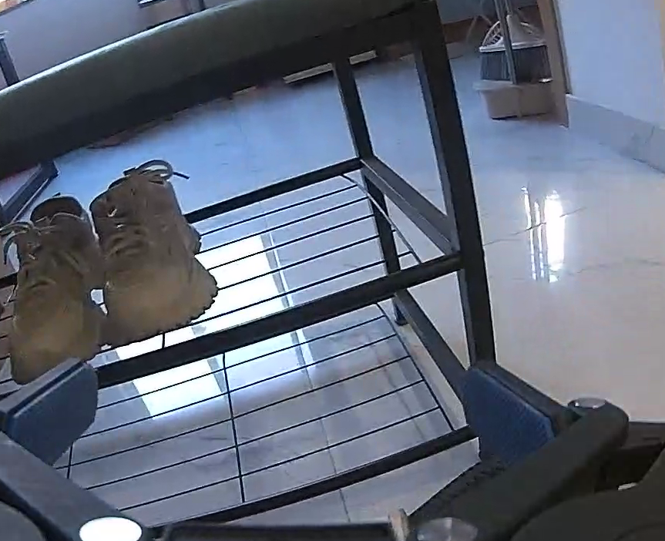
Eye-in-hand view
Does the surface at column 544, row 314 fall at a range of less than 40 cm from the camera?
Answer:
No
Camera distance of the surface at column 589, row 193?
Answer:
Around 101.2 cm
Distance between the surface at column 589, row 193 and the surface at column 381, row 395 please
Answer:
Around 60.2 cm
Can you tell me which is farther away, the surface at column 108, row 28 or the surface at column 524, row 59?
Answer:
The surface at column 108, row 28
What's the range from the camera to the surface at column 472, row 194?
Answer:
Around 42.0 cm
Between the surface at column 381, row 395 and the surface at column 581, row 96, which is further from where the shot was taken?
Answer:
The surface at column 581, row 96
